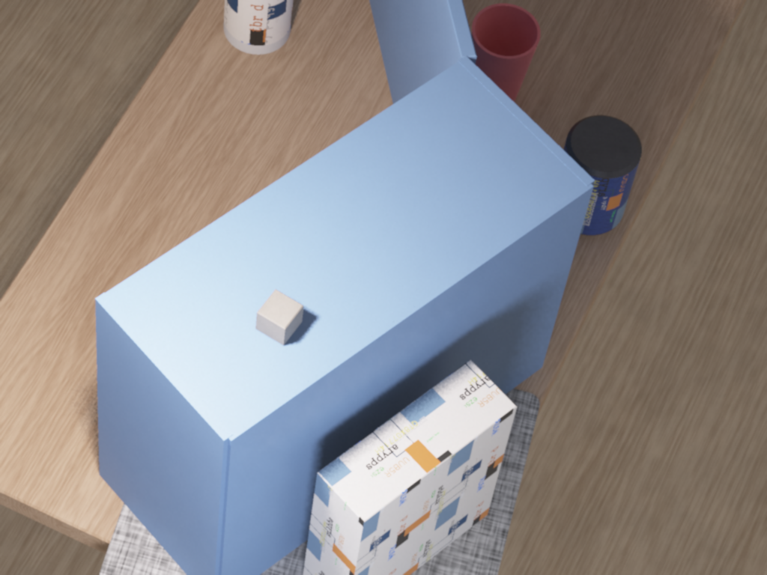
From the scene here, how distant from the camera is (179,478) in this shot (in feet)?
6.911

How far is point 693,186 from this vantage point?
11.974 ft

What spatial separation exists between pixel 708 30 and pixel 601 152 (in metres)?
0.301

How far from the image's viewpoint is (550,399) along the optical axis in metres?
3.440

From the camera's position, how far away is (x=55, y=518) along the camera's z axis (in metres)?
2.264

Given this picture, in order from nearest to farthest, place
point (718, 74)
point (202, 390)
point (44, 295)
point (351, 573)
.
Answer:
point (202, 390) → point (351, 573) → point (44, 295) → point (718, 74)

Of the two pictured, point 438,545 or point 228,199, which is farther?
point 228,199

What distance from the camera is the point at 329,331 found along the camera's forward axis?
6.645ft

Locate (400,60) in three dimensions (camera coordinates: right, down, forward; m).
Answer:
(0.017, -0.225, 2.467)

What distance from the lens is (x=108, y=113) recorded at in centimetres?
362.7

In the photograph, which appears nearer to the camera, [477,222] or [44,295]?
[477,222]

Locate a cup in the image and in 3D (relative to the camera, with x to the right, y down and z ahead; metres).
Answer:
(505,44), at (0.124, -0.247, 2.527)

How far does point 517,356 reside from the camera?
2.310 meters

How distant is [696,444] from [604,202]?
1.070m

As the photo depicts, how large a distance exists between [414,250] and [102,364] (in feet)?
0.923

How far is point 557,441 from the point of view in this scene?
134.11 inches

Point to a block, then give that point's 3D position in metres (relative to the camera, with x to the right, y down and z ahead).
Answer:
(279, 317), at (-0.083, 0.024, 1.997)

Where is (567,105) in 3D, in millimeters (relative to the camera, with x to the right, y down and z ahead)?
(189, -186, 2554)

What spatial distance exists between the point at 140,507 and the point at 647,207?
1541 mm
